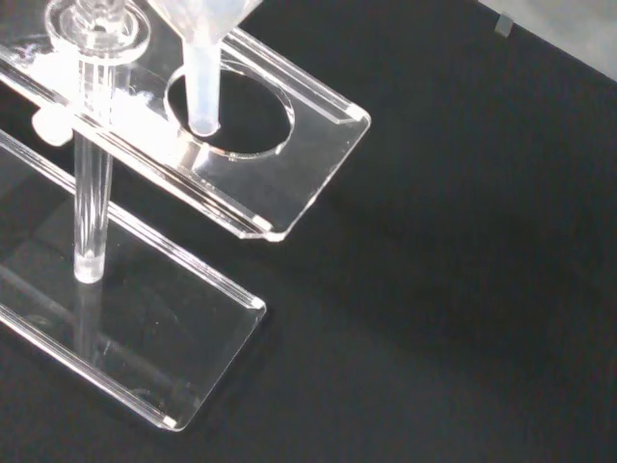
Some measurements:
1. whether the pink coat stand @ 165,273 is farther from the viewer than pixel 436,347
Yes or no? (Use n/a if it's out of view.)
n/a
2. Any funnel stand in view? Yes or no?
yes
